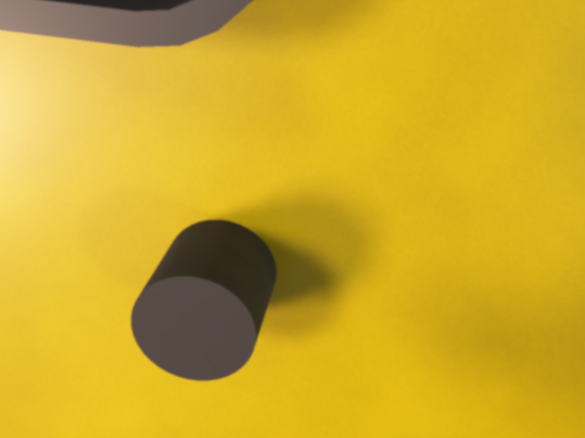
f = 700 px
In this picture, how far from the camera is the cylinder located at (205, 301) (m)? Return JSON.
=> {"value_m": 0.153}
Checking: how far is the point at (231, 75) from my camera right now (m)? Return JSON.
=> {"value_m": 0.157}
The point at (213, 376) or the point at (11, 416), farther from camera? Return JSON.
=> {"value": "point at (11, 416)"}
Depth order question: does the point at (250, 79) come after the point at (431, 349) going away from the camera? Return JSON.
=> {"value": false}
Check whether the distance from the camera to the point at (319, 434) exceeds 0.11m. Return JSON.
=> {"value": true}
